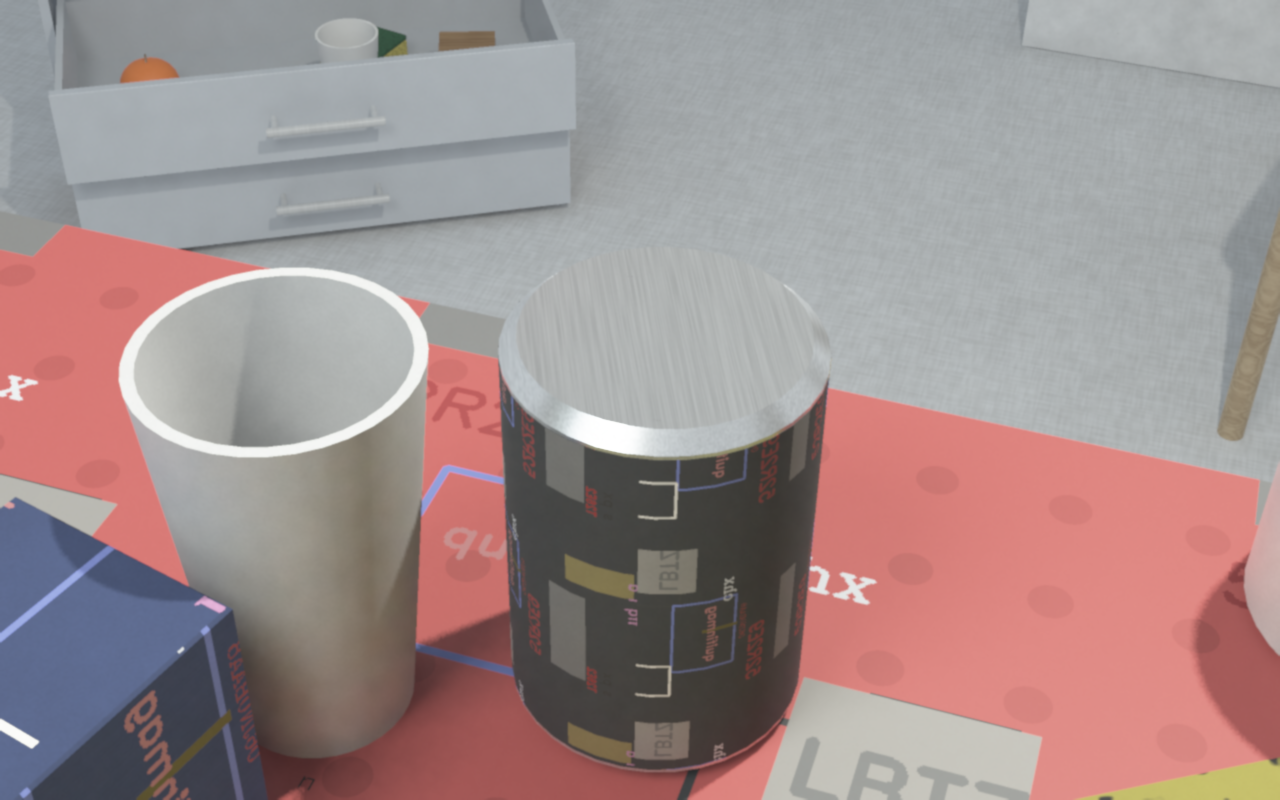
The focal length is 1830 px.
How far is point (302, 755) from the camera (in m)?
0.450
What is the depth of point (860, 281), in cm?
216.2
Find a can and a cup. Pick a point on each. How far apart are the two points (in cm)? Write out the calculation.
Can: pixel (660, 502), depth ~ 38.7 cm
Cup: pixel (300, 507), depth ~ 38.7 cm
Gap across the image ~ 7.6 cm
Depth gap = 38.7 - 38.7 = 0.0 cm
Distance = sqrt(gap across the image**2 + depth gap**2) = sqrt(7.6**2 + 0.0**2) = 7.6 cm
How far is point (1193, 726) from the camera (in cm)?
46.3
